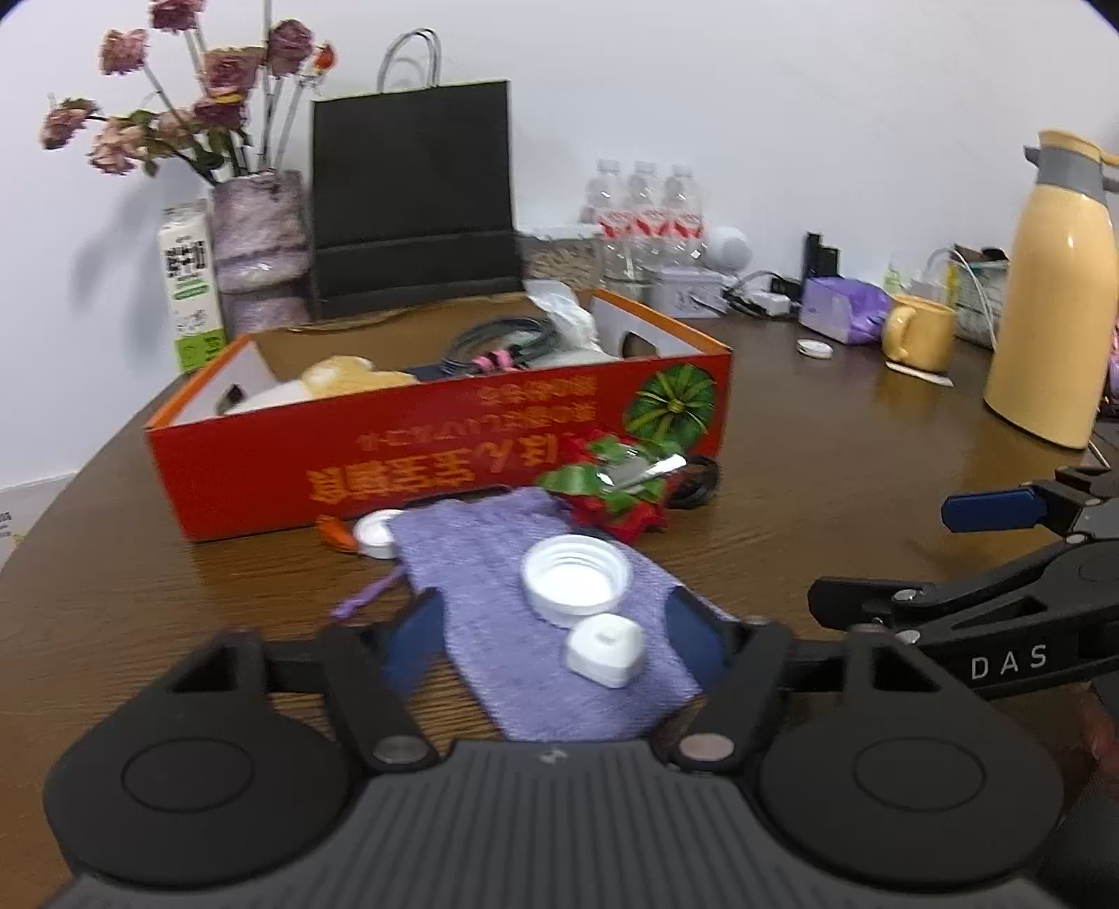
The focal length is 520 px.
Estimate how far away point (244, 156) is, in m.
0.460
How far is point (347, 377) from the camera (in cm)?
30.7
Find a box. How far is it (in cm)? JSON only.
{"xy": [433, 455], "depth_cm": 25.8}
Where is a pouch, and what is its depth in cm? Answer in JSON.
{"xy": [531, 628], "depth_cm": 19.0}
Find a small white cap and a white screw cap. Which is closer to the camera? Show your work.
Small white cap: at (604, 649), depth ≈ 17.1 cm
White screw cap: at (575, 580), depth ≈ 19.8 cm
Comparison: 17.1 < 19.8
Closer to the camera: small white cap
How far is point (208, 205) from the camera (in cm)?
51.3
